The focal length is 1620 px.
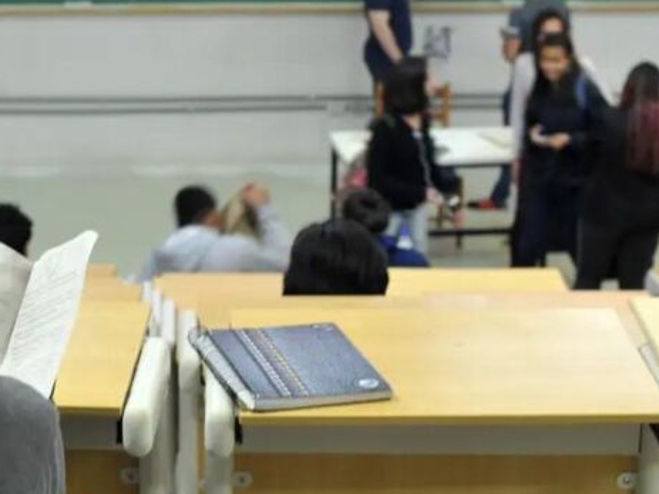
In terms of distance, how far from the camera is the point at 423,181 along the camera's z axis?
247 inches

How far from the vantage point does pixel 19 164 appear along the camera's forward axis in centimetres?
893

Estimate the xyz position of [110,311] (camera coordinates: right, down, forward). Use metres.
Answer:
(-0.40, 0.12, 2.92)

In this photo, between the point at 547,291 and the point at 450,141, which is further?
the point at 450,141

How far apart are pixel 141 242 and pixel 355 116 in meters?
2.00

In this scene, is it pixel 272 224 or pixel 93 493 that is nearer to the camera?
pixel 93 493

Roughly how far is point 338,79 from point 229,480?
6.47m

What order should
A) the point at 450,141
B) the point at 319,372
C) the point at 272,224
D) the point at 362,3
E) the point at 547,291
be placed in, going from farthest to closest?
the point at 362,3 → the point at 450,141 → the point at 272,224 → the point at 547,291 → the point at 319,372

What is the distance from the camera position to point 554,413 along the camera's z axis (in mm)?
2445

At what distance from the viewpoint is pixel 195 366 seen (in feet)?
8.68

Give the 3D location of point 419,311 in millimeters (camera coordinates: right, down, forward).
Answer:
(163, 117, 2972)

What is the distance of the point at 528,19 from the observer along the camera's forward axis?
295 inches

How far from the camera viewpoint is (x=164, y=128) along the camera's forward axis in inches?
353

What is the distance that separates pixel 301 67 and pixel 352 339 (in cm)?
626

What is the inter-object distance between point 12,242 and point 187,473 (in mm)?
2069

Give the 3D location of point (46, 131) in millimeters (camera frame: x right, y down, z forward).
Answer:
(-1574, -643, 8924)

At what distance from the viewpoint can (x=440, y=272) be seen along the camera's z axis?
497 cm

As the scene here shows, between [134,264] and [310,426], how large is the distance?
4550mm

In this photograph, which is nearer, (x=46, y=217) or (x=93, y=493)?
(x=93, y=493)

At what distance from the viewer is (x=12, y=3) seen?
8.70m

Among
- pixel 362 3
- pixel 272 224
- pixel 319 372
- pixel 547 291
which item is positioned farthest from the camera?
pixel 362 3

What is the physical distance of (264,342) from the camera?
2666mm

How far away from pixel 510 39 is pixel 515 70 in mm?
886
